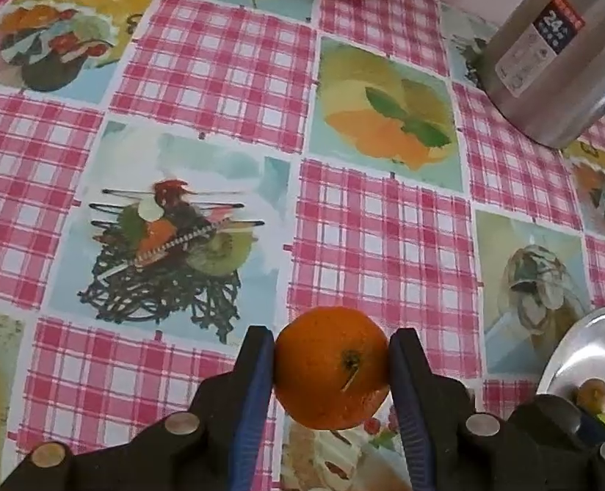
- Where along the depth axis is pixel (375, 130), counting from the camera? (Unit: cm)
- 29.9 cm
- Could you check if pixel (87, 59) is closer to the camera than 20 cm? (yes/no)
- No
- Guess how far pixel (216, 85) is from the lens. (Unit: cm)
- 27.5 cm
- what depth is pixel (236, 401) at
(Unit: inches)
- 3.4 in
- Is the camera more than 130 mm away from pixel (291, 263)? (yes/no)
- Yes
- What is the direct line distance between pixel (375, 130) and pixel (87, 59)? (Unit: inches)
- 8.0 in
